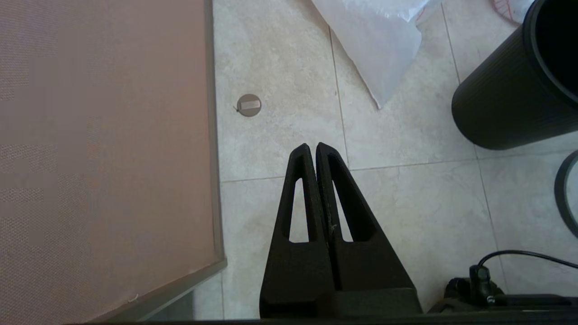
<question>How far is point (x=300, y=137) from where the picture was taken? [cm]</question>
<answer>69.3cm, roughly.</answer>
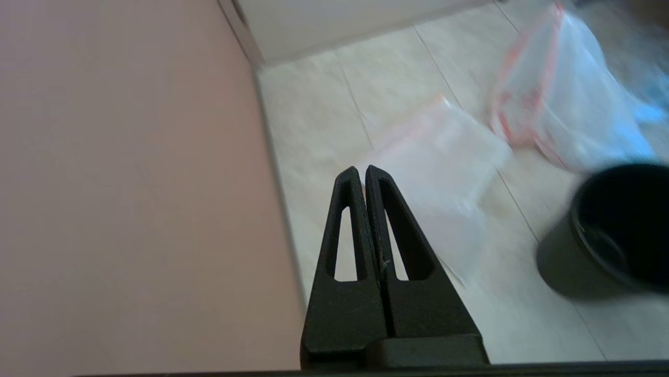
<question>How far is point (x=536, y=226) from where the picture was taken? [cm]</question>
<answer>87.9cm, roughly.</answer>
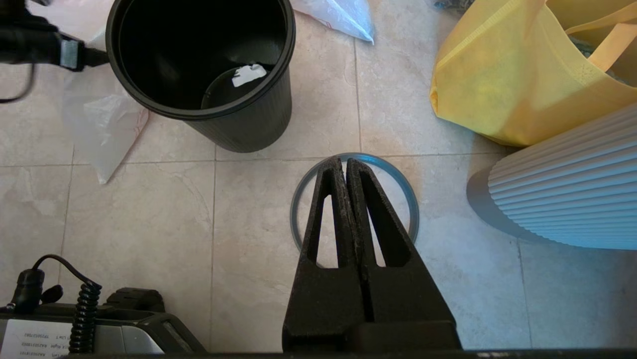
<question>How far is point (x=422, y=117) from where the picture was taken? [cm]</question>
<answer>67.2cm, roughly.</answer>
